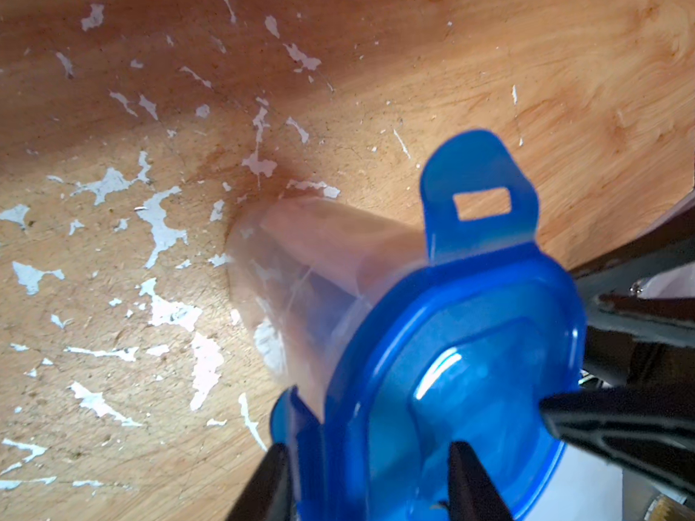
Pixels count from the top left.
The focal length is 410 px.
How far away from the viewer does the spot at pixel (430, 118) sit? 24.9 centimeters
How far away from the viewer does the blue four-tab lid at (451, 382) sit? 10.3 centimeters
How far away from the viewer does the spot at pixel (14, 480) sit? 19.0 centimeters
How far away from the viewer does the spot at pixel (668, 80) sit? 37.9 centimeters
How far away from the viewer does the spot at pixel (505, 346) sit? 11.0 centimeters
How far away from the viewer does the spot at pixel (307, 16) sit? 19.9 centimeters
